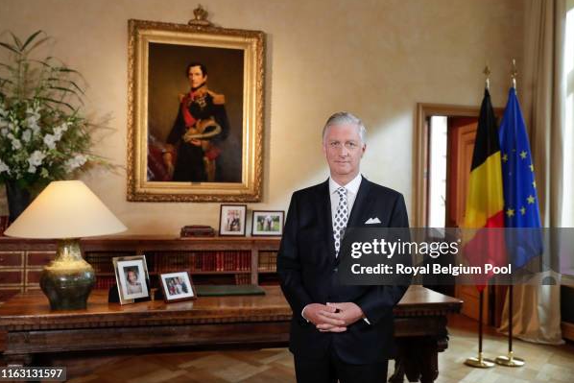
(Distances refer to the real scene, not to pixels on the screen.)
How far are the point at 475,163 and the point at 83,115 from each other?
12.1 feet

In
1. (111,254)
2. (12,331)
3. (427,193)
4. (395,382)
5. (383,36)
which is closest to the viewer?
(12,331)

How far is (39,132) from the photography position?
443 cm

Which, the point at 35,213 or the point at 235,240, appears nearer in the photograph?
the point at 35,213

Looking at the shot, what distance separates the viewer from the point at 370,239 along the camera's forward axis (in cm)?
184

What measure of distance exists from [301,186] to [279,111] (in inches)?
31.3

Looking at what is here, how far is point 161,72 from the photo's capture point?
4972 mm

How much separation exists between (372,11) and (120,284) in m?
4.11

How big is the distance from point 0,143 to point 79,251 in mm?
2407

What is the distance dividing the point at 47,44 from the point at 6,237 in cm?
181

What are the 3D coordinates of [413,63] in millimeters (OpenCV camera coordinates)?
(1354, -1369, 5506)

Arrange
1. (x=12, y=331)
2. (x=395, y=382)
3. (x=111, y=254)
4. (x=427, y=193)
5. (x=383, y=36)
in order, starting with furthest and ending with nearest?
1. (x=427, y=193)
2. (x=383, y=36)
3. (x=111, y=254)
4. (x=395, y=382)
5. (x=12, y=331)

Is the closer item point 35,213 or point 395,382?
point 35,213

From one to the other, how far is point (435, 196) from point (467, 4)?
103 inches

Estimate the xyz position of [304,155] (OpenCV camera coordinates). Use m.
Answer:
(0.18, -0.37, 5.27)

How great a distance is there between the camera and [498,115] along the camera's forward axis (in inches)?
225

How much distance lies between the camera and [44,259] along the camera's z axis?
4.30 metres

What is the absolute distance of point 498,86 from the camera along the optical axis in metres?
5.72

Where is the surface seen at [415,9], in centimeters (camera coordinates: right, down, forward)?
(138, -196, 551)

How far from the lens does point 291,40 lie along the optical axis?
5.23 m

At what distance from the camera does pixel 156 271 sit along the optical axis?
4.65 m

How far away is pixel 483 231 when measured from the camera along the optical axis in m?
4.59
